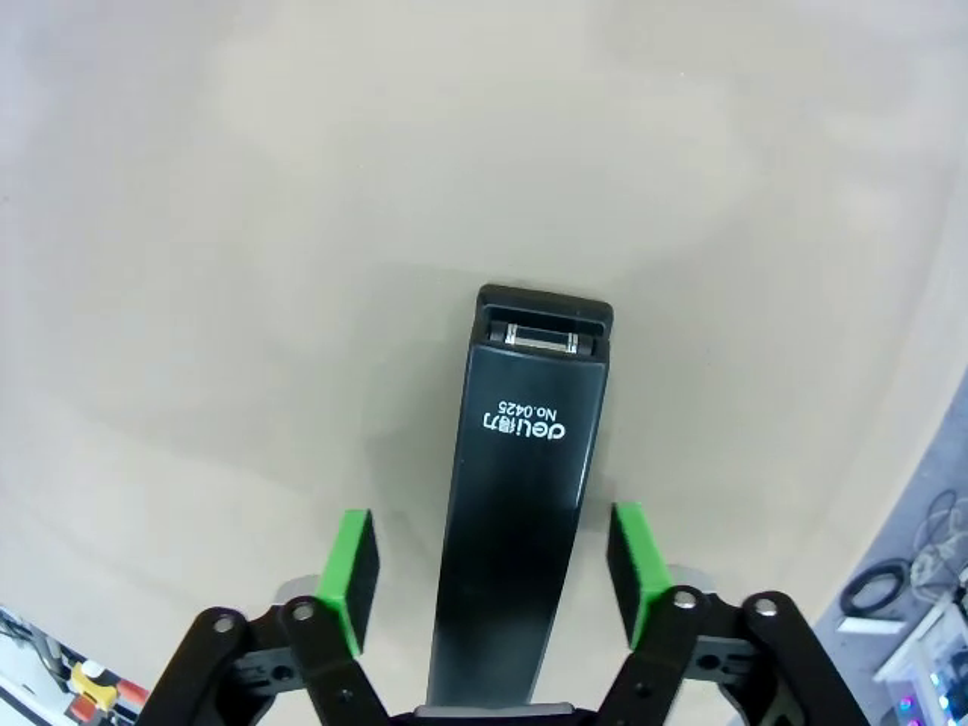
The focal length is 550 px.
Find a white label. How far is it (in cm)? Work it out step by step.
Pixel: (516, 419)
Edges: (486, 414), (564, 427)
Apparent size = √((564 - 486)² + (427 - 414)²) = 79 px
Actual size ≈ 1.5 cm
Depth = focal length · actual size / apparent size = 550 · 1.5 / 79 = 10.4 cm
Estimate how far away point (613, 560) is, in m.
0.14
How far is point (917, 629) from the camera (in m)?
1.37
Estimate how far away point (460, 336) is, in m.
0.14
